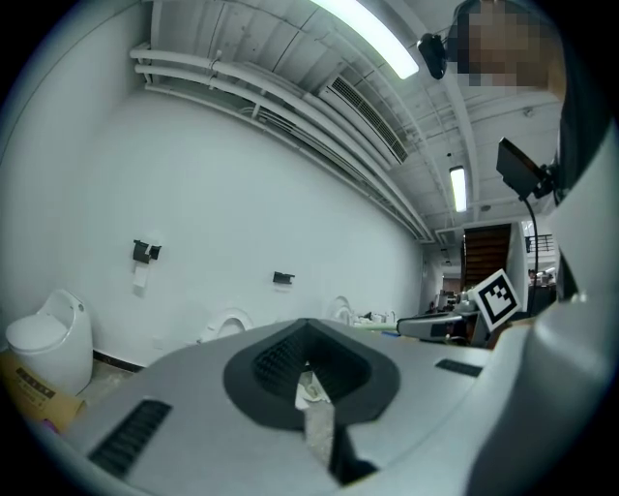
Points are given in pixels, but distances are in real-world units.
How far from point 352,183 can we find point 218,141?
178.3 centimetres

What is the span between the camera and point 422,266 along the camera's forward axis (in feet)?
13.56

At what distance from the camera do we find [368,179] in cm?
202.0

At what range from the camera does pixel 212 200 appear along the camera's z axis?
1.06 m

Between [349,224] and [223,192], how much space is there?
1.61 m

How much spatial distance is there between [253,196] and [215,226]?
1.466 ft

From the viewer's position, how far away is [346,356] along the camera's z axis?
0.07 m

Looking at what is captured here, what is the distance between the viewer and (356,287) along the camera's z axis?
1984 mm

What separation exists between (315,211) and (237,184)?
2.937 feet

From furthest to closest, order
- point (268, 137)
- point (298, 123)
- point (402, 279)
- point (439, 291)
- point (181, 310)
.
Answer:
1. point (439, 291)
2. point (402, 279)
3. point (268, 137)
4. point (298, 123)
5. point (181, 310)

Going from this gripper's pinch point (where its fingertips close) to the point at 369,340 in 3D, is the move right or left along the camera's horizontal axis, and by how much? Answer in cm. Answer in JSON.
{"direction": "right", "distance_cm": 2.8}

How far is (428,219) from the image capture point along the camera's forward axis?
315.9 cm

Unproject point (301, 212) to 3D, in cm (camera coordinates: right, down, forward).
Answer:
(-7.9, -38.0, 156.9)

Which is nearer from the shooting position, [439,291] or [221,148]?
[221,148]

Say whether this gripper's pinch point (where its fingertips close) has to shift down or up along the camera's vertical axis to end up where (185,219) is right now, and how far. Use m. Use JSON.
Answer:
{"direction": "up", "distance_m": 0.272}

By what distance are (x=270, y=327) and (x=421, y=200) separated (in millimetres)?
3650

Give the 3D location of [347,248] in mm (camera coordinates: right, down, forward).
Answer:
(535, 16, 1949)

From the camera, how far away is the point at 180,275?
887 mm

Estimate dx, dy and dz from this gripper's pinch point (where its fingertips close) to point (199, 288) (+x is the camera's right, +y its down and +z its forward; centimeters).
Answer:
(-85.6, 26.6, 85.2)

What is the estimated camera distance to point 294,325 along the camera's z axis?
9.8cm

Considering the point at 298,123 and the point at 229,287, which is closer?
the point at 229,287

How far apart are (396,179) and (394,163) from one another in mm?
750

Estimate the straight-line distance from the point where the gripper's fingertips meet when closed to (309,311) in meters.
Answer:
1.55

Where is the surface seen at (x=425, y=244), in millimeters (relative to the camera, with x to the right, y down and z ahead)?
(4076, -94, 4308)

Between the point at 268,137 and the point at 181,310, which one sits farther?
the point at 268,137

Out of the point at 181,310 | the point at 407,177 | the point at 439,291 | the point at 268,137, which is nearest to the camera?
the point at 181,310

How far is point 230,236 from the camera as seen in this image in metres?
1.14
